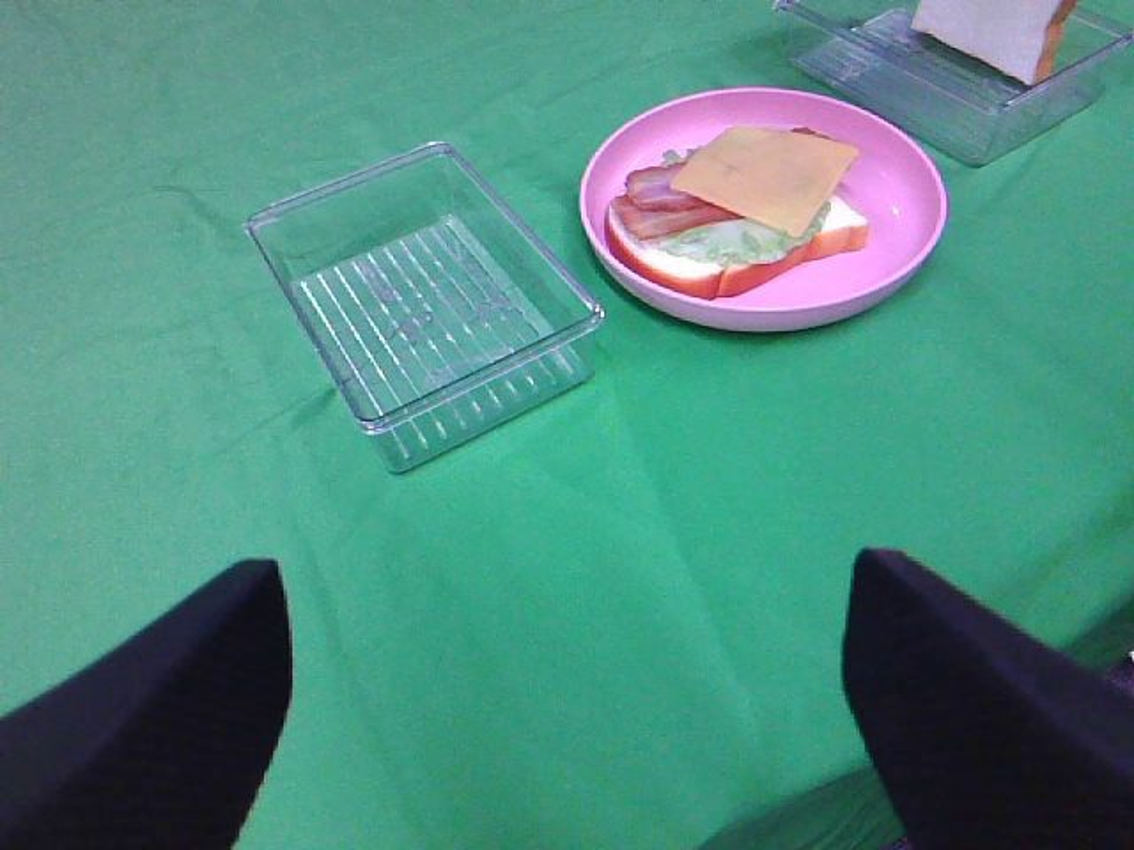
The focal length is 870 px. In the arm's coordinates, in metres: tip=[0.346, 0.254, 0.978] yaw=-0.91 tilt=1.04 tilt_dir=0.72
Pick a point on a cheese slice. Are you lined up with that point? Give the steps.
Cheese slice: pixel (769, 176)
Spot straight below the gripper: below the picture
Error right in the picture ≈ 0.107 m
Error up in the picture ≈ 0.371 m
Picture right, in the arm's axes = (cos(yaw), sin(yaw)) = (cos(-0.91), sin(-0.91)) = (0.614, -0.790)
Picture up, in the arm's axes = (-sin(yaw), cos(yaw)) = (0.790, 0.614)
Move = error right × picture right + error up × picture up = 0.107 × (0.614, -0.790) + 0.371 × (0.790, 0.614) = (0.359, 0.143) m
Goal = tip + move = (0.346, 0.254) + (0.359, 0.143) = (0.705, 0.397) m
Length of the move = √(0.359² + 0.143²) = 0.386 m
Lined up (within 0.02 m)? 0.386 ≥ 0.02, so no
